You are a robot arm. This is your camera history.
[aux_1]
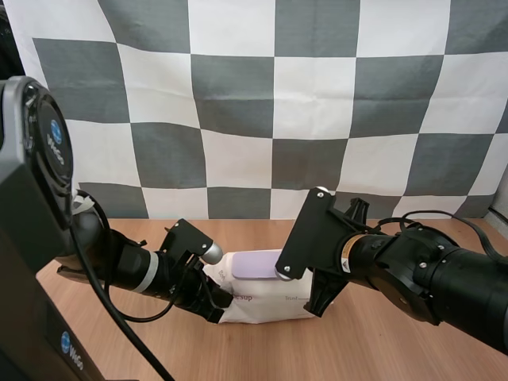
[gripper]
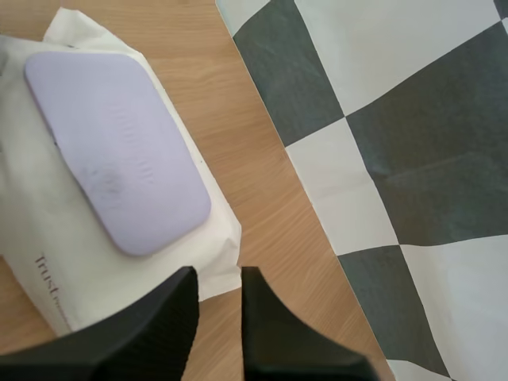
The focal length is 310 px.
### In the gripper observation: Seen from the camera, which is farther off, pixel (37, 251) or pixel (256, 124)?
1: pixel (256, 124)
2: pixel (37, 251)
1

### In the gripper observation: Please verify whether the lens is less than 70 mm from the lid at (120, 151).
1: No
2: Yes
1

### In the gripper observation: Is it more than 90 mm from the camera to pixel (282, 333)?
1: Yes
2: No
2

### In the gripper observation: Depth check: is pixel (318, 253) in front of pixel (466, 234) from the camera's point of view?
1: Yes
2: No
2

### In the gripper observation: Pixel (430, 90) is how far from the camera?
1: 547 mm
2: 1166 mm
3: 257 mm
3

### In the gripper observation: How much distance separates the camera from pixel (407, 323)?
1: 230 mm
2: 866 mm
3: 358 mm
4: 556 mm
3

